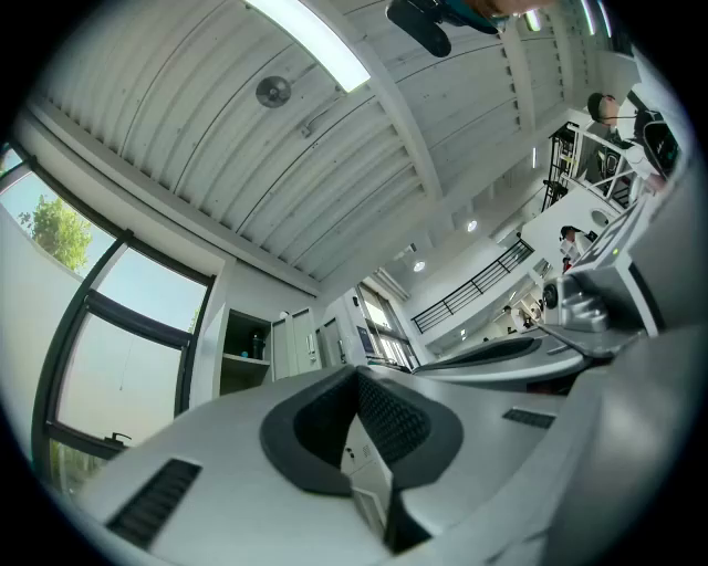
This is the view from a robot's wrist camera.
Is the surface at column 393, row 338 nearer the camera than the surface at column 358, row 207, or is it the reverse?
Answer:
Closer: the surface at column 358, row 207
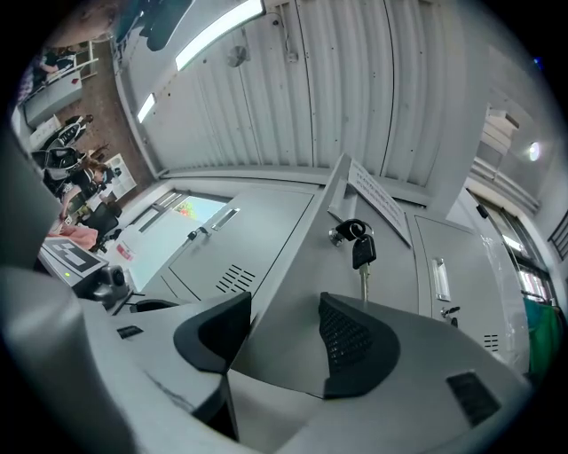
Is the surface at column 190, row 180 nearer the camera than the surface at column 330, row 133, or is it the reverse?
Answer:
Closer: the surface at column 330, row 133
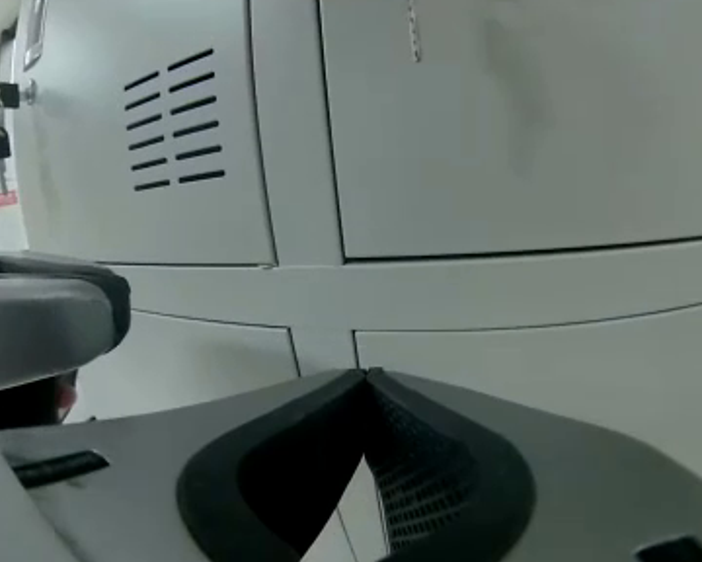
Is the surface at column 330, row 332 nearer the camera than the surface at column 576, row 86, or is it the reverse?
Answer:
Closer: the surface at column 576, row 86
